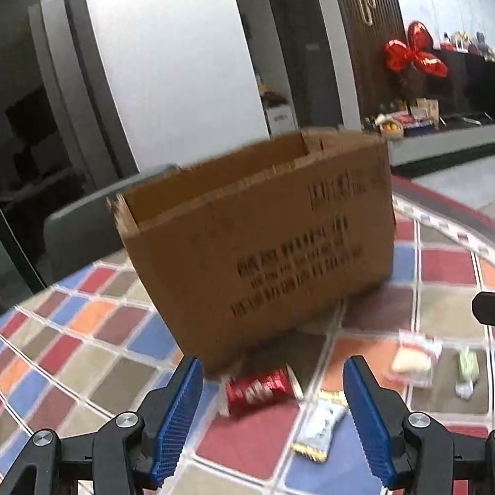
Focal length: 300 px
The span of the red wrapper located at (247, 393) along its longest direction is 6 cm.
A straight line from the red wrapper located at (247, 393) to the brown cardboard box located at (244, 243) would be 11 cm long.
